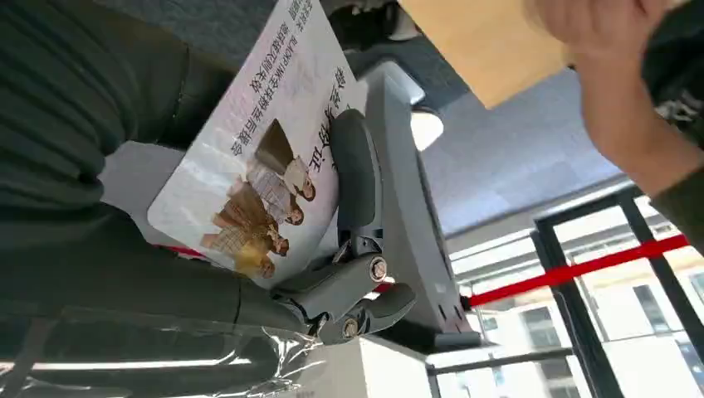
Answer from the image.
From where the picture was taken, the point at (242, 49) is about 4.4 ft away.
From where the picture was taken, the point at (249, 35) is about 4.2 ft away.
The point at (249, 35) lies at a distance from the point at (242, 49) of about 0.2 ft.
